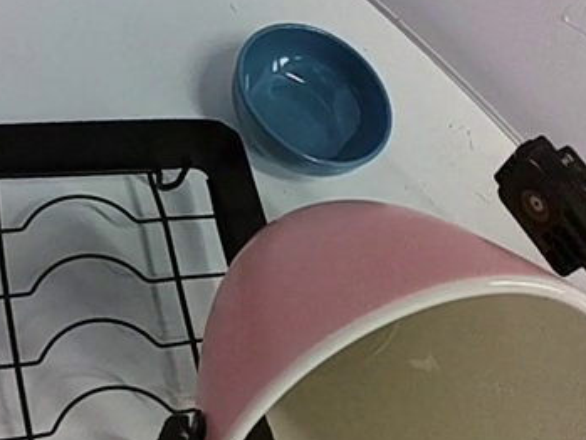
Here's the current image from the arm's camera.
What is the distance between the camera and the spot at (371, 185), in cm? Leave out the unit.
41.8
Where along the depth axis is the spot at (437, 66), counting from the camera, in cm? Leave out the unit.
51.8
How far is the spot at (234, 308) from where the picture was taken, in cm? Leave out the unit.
11.1
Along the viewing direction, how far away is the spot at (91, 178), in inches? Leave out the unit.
11.9
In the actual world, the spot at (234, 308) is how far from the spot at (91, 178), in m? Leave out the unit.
0.220
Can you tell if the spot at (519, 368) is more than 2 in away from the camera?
yes
